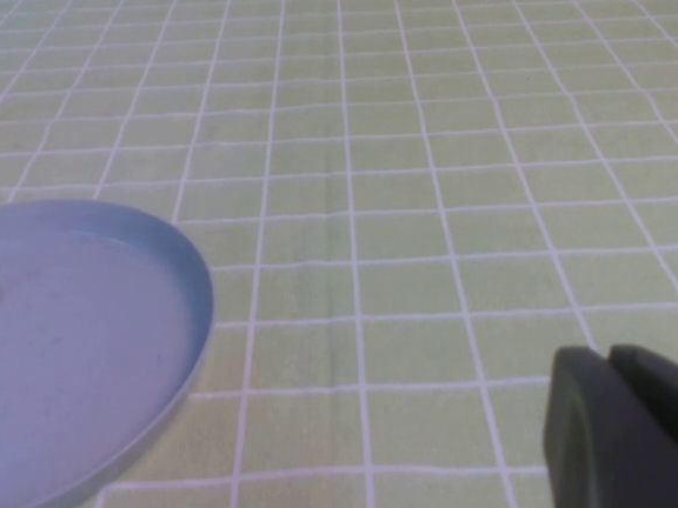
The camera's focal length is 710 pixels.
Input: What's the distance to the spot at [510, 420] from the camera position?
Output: Roughly 274mm.
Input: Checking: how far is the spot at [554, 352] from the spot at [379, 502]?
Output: approx 103mm
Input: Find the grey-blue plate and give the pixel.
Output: [67, 336]
